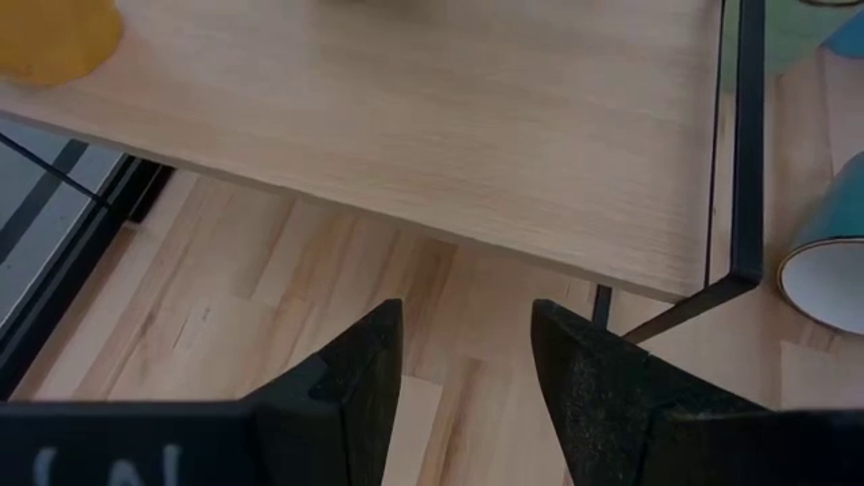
<question>you're the gripper. is the orange mug at (58, 33) less than 40 centimetres from your fingertips? Return a boolean.</question>
<answer>true</answer>
<question>In which direction and by how much should the end effector translate sideways to align with the ribbed teal ceramic mug at (820, 276)? Round it.</question>
<answer>right: 27 centimetres</answer>
<question>Question for the scene: gripper goes 9 centimetres ahead in its facing direction — is the ribbed teal ceramic mug at (820, 276) still beyond it? Return a boolean.</question>
<answer>true</answer>
